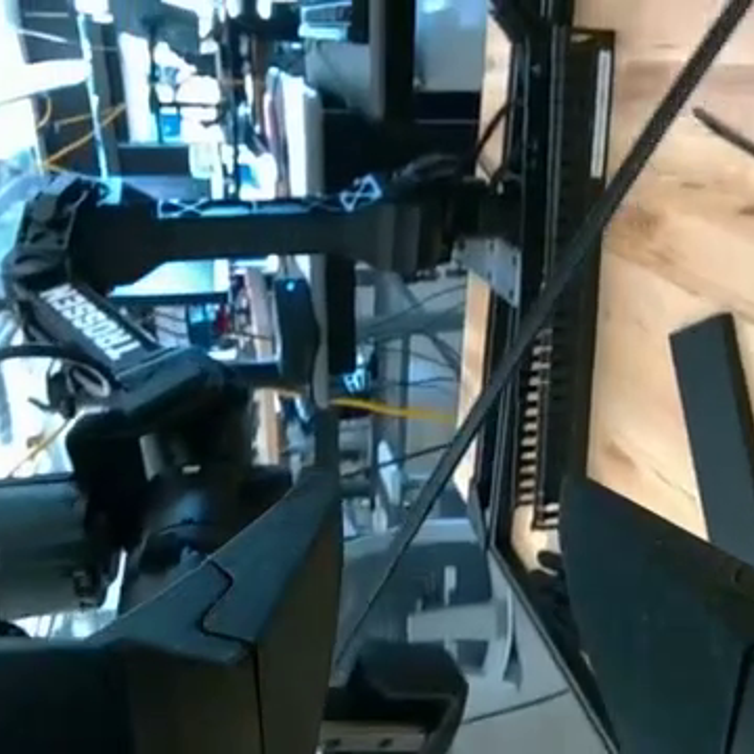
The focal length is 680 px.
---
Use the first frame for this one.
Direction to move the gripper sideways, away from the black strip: left.
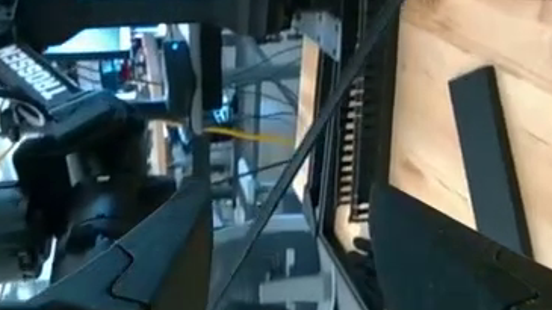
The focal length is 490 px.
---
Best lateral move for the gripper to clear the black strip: left.
